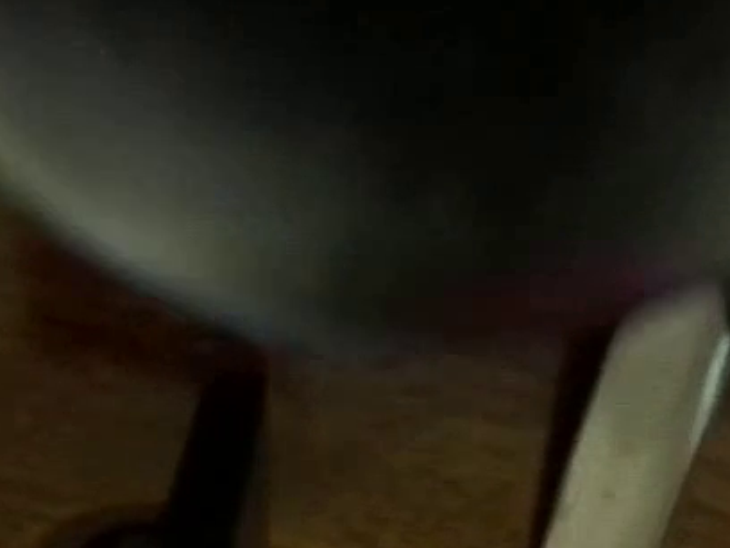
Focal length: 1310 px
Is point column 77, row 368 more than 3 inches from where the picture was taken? yep
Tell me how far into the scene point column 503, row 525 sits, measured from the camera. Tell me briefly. Around 7 inches.
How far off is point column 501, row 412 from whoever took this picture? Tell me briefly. Looks like 7 inches.
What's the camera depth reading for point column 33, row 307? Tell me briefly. Around 6 inches.
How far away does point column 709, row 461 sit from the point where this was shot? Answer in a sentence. Its depth is about 7 inches.
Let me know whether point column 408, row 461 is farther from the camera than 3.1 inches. yep
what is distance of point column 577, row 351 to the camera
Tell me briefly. Estimated at 6 inches.
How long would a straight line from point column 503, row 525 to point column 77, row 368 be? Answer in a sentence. It comes to 2 inches.
